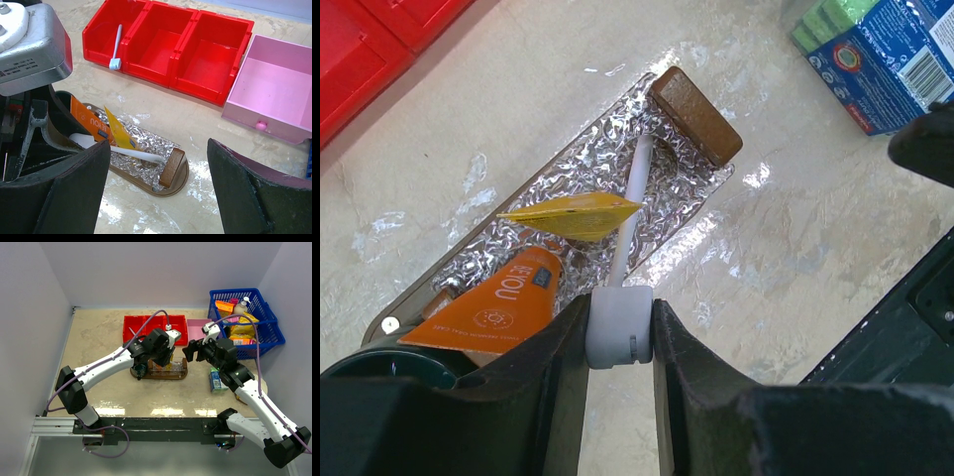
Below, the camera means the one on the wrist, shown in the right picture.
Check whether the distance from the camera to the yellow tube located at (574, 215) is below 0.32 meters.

yes

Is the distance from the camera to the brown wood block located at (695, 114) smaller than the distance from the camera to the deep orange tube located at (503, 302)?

no

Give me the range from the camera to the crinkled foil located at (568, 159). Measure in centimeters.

~21.5 centimeters

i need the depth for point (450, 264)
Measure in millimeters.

~210 millimeters

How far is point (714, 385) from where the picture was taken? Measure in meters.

~0.069 meters

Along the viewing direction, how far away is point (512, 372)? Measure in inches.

~3.0 inches

